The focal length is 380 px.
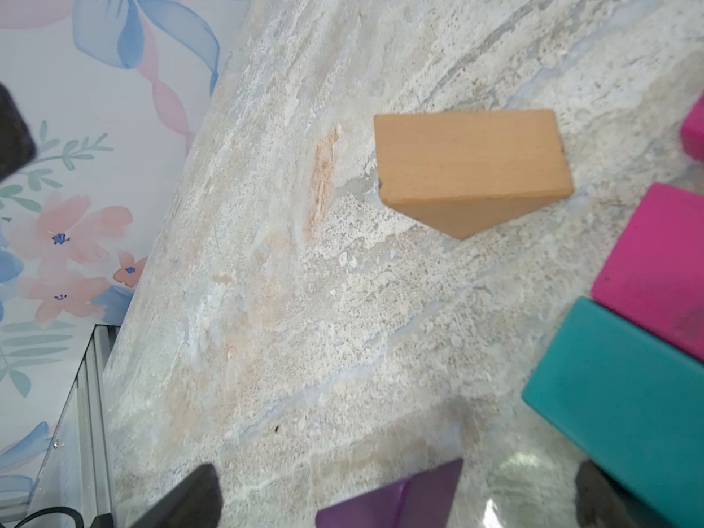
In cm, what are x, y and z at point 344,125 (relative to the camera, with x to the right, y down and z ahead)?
(-0.3, -6.6, 19.8)

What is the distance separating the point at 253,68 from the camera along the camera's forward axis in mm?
298

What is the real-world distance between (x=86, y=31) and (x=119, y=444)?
1.074 feet

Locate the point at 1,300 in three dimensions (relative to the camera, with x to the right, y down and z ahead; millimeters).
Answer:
(-345, 34, 433)

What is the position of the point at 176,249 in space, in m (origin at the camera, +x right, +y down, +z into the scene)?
(-0.142, -0.011, 0.340)

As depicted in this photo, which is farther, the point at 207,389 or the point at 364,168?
the point at 207,389

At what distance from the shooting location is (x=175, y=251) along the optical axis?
1.122ft

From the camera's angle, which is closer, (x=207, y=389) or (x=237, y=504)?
(x=237, y=504)

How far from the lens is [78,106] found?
1.245ft

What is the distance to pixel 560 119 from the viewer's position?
0.113 meters

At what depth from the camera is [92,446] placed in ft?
1.307

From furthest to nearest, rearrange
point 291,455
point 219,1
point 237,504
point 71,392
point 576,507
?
point 71,392
point 219,1
point 237,504
point 291,455
point 576,507

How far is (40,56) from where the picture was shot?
35.3 centimetres

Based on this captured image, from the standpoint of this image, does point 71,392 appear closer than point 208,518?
No

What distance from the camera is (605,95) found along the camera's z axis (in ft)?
0.340

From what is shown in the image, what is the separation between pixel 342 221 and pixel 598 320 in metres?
0.123

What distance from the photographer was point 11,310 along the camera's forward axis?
441 millimetres

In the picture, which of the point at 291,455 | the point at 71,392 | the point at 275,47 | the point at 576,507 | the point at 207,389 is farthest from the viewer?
the point at 71,392

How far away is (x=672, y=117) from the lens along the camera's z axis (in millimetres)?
90

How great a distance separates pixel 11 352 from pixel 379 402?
0.490 meters

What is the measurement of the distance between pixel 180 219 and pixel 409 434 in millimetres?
285

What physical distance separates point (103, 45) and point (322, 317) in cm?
33.6

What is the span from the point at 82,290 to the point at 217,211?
0.263 m
